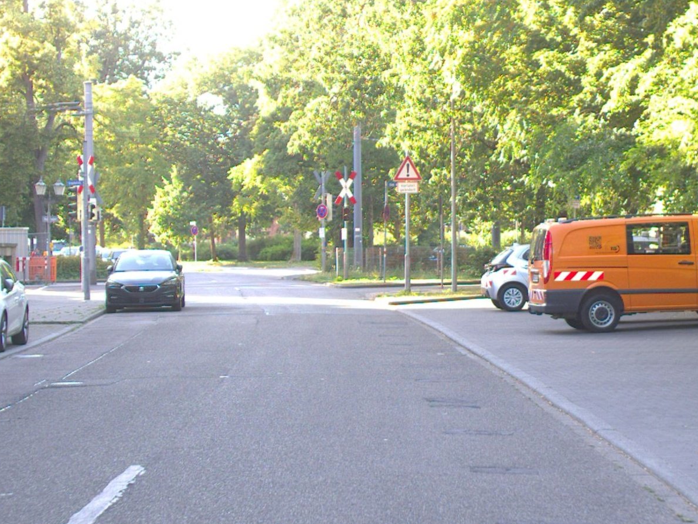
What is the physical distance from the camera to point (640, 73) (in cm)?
3889

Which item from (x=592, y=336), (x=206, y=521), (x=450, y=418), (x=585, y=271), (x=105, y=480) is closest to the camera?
(x=206, y=521)

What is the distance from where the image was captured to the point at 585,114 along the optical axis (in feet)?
146

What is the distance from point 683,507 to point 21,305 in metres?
20.0

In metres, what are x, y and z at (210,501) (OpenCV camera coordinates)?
(-0.83, 1.42, 11.99)

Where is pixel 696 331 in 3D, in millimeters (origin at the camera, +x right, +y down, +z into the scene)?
(5539, 1096, 31872)

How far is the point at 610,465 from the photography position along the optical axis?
46.5 ft

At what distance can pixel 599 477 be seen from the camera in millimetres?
13314

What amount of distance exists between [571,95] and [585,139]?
159 inches

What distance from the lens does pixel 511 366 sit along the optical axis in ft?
85.6

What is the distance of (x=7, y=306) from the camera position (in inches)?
1193

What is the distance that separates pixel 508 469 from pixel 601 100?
104 ft

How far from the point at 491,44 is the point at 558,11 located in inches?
242

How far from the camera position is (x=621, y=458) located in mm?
14624

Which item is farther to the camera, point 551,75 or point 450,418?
point 551,75

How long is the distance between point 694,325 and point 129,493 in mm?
22570

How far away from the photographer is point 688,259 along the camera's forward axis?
34026mm

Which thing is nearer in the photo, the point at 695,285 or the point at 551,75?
the point at 695,285

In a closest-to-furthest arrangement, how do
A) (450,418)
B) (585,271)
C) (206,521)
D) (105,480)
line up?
(206,521) < (105,480) < (450,418) < (585,271)

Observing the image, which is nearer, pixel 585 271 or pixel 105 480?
pixel 105 480

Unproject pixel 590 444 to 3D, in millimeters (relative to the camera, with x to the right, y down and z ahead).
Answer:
(1882, 1415, 15628)

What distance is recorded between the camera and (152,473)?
1342 cm

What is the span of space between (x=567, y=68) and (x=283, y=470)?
33.8 m
